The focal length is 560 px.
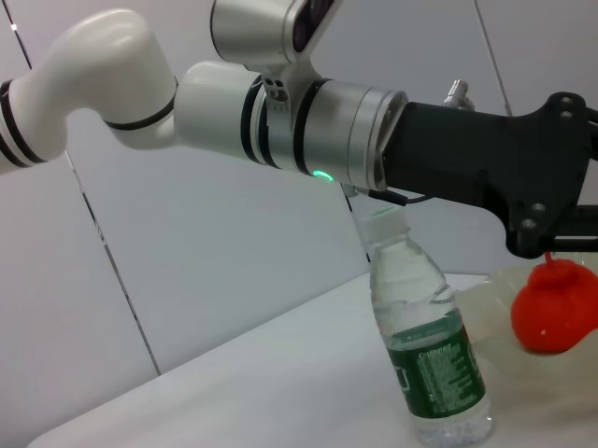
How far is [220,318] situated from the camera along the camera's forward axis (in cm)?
90.9

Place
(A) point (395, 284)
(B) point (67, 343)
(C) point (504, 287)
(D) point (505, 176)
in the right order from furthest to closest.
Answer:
(B) point (67, 343) → (C) point (504, 287) → (A) point (395, 284) → (D) point (505, 176)

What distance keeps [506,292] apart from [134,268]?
0.543 m

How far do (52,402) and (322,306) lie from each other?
415 millimetres

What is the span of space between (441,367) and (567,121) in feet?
0.609

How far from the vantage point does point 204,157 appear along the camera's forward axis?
90.3 centimetres

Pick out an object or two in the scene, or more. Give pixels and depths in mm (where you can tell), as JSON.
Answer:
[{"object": "clear fruit plate", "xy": [485, 304]}, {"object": "orange", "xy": [550, 304], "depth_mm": 488}]

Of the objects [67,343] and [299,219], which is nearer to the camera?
[67,343]

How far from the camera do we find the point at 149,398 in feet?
2.508

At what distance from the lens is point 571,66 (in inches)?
21.64

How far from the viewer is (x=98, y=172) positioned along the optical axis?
2.758 feet

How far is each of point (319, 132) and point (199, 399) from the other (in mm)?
461

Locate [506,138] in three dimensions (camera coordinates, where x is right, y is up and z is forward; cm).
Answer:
(11.4, 4.9, 32.3)

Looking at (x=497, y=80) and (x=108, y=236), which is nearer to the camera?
(x=497, y=80)

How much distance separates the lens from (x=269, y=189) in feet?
3.105

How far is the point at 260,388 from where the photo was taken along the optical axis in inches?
25.97

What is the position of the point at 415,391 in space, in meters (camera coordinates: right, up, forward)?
(0.080, -0.121, 0.413)

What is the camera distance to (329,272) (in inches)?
38.92
